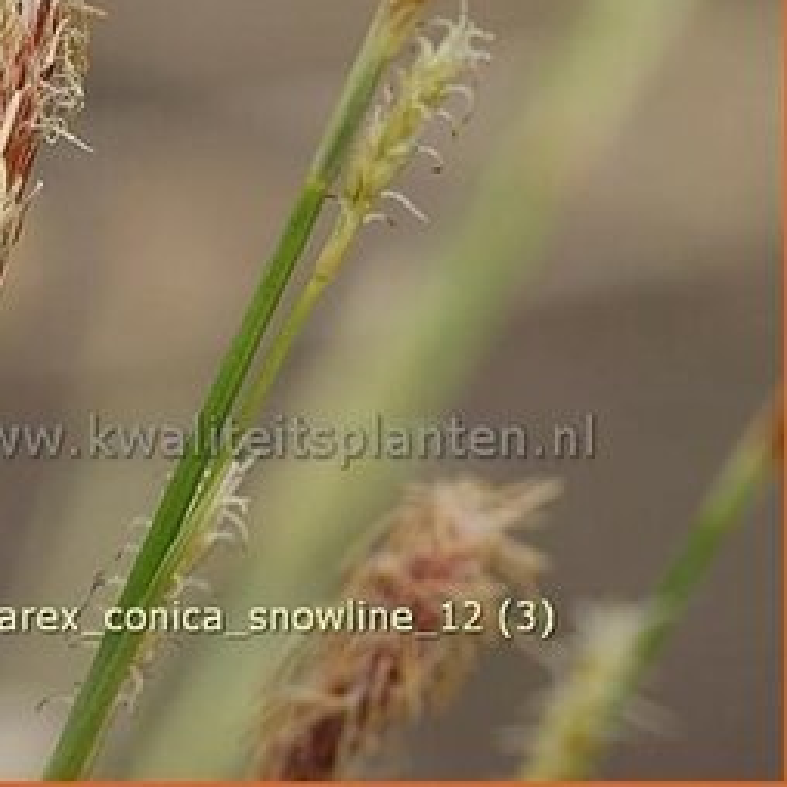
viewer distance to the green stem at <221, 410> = 16.2 centimetres
